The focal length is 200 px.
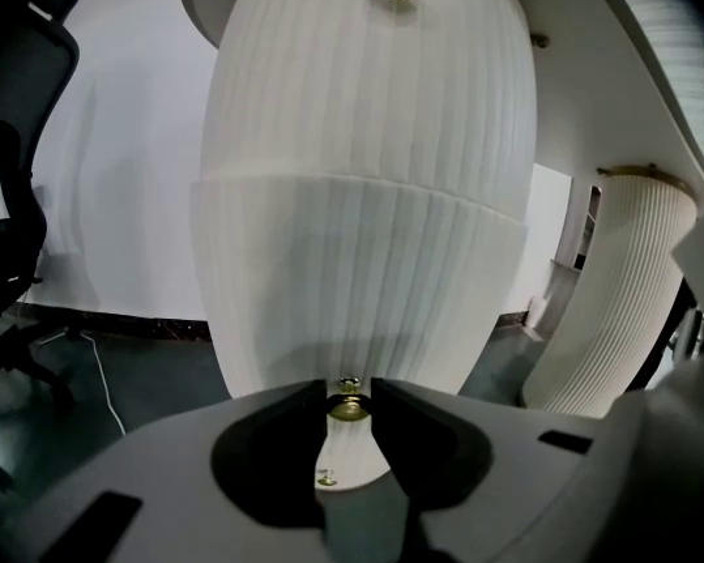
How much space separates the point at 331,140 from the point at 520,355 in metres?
1.050

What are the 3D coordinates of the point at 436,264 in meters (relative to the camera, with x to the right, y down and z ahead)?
(0.040, -0.008, 0.089)

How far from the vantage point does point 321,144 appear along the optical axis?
66mm

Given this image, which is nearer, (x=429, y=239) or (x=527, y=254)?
(x=429, y=239)

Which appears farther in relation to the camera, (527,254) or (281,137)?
(527,254)

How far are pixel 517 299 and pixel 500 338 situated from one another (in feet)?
0.809

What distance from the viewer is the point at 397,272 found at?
85 mm

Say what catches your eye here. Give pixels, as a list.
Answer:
- white wall (124, 150)
- black office chair (0, 213)

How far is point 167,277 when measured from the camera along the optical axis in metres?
0.445

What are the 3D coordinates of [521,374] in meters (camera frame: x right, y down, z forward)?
(0.666, 0.356, 0.588)

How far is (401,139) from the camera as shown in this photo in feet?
0.222

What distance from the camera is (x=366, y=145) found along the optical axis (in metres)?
0.067

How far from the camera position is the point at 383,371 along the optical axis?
101 mm

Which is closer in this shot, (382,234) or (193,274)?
(382,234)

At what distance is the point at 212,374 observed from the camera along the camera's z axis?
1.483 feet

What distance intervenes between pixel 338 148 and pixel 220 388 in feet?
1.952

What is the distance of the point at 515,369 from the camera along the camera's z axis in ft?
2.031

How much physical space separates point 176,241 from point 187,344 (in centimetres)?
33.9
